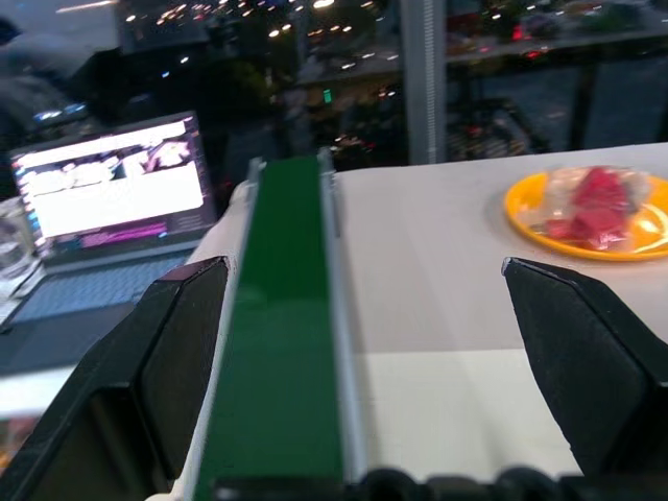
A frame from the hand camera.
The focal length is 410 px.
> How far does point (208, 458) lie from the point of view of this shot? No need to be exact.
21 cm
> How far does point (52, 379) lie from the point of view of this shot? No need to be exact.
47 cm
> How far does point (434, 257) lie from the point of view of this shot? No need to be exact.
43 cm
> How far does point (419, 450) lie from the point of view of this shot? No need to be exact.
26 cm
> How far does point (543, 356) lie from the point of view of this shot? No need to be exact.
9 cm
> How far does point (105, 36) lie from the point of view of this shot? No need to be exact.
82 cm
